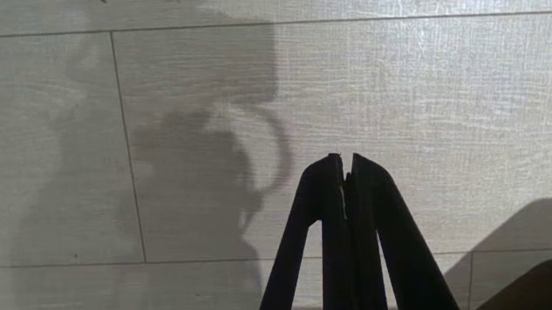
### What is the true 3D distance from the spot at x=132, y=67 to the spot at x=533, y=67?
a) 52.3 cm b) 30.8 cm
b

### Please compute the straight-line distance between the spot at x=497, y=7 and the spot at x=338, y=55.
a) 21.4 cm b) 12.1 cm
b

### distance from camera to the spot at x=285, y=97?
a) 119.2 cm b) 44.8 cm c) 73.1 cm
b

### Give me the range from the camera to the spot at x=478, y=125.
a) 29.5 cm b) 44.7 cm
b

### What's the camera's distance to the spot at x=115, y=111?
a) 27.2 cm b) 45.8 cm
b

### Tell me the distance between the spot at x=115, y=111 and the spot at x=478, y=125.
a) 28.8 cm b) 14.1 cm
a

